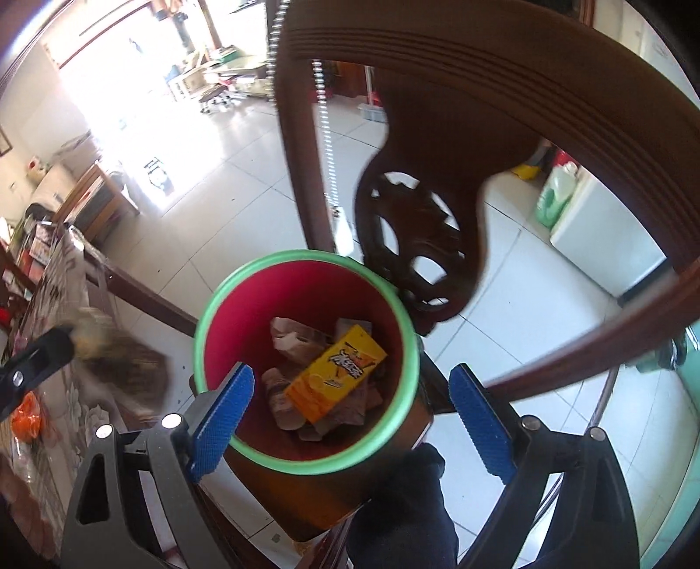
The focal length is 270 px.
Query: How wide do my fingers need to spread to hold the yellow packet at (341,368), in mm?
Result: 59mm
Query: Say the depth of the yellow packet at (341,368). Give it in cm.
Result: 33.6cm
